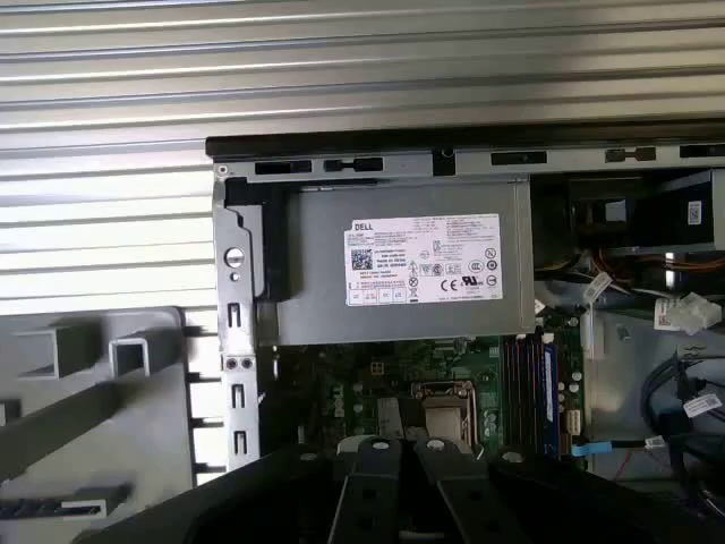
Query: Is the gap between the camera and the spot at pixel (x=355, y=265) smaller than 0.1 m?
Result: No.
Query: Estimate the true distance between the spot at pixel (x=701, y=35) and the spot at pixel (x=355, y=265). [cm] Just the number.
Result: 37.4
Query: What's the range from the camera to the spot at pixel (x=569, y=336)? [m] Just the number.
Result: 0.369
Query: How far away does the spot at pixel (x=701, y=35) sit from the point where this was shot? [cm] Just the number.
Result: 36.8
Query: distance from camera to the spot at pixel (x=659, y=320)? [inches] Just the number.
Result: 10.8
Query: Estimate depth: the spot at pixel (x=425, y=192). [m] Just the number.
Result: 0.223
